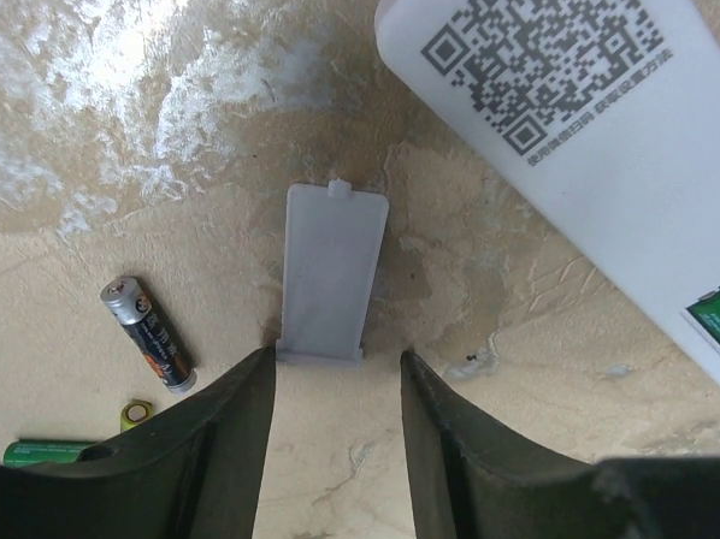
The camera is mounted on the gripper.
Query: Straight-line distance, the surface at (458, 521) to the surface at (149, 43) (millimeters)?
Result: Around 98 millimeters.
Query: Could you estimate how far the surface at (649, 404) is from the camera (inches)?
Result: Around 6 inches.
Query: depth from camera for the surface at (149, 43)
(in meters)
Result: Around 0.09 meters.
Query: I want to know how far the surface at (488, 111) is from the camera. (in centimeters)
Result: Around 8 centimeters.
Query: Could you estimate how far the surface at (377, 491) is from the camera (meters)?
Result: Around 0.21 meters.
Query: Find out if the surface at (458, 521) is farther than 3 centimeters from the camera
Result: Yes.
